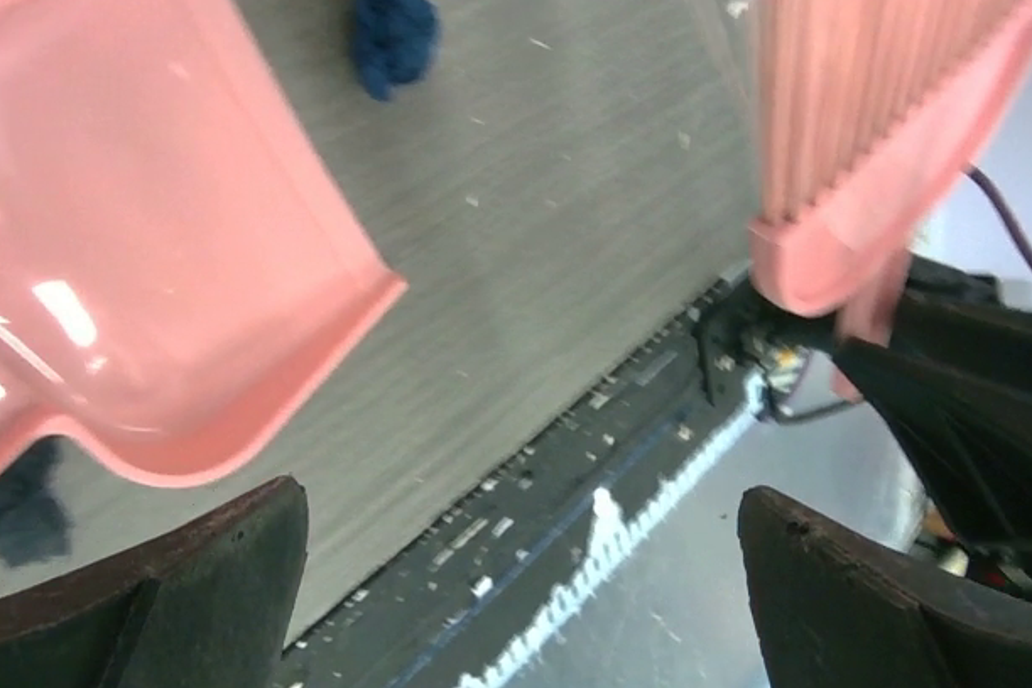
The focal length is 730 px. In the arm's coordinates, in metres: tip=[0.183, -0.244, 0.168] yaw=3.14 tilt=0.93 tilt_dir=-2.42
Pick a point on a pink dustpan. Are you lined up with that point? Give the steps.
Pink dustpan: at (86, 202)
Spot straight below the gripper: (213, 357)
Offset right in the image ≈ -0.031 m
Offset up in the image ≈ 0.054 m
Image right, in the arm's axes = (cos(yaw), sin(yaw)) = (cos(3.14), sin(3.14)) = (-1.000, 0.002)
Image up, in the arm's axes = (-sin(yaw), cos(yaw)) = (-0.002, -1.000)
Move = offset right × image right + offset up × image up = -0.031 × (-1.000, 0.002) + 0.054 × (-0.002, -1.000) = (0.031, -0.054) m
Target = tip + move = (0.183, -0.244) + (0.031, -0.054) = (0.214, -0.298) m
Length of the move = √(0.031² + (-0.054)²) = 0.062 m
Lined up (within 0.02 m)? 0.062 ≥ 0.02, so no
